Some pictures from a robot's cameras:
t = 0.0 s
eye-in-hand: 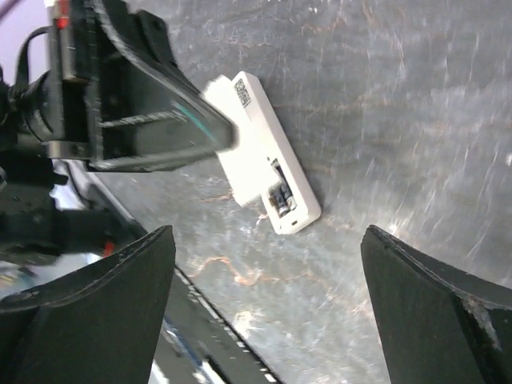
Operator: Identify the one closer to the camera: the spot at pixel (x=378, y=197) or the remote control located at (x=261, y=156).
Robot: The remote control located at (x=261, y=156) is in front.
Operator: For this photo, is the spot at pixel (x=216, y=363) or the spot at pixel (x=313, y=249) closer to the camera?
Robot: the spot at pixel (x=313, y=249)
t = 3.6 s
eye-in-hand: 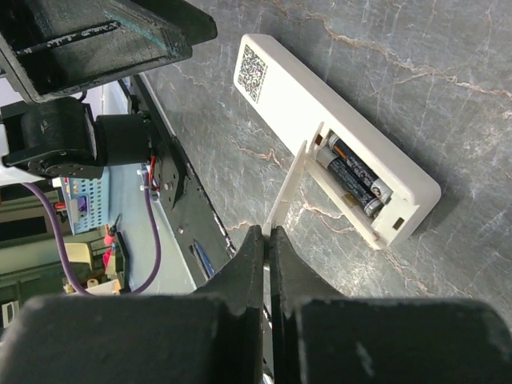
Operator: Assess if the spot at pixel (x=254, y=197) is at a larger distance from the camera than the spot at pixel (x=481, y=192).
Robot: Yes.
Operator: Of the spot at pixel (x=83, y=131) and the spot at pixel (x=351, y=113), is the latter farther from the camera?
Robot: No.
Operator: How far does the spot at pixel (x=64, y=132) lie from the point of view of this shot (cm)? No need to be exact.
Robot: Somewhere near 36 cm.
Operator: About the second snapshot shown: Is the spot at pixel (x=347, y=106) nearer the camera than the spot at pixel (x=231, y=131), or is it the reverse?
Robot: It's the spot at pixel (x=347, y=106).
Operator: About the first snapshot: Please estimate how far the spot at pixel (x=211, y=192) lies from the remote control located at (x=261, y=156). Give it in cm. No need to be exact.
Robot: I'd say 20 cm.
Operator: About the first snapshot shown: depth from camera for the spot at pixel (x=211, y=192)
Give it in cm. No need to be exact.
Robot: That's 36 cm.
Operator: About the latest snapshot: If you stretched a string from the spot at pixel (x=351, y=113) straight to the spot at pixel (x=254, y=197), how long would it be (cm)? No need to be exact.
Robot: roughly 12 cm
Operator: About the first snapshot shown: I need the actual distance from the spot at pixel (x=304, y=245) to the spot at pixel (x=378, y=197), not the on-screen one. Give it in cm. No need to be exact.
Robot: I get 7 cm.
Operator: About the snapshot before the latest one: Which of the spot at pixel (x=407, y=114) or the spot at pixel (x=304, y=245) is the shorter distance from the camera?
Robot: The spot at pixel (x=407, y=114) is closer.
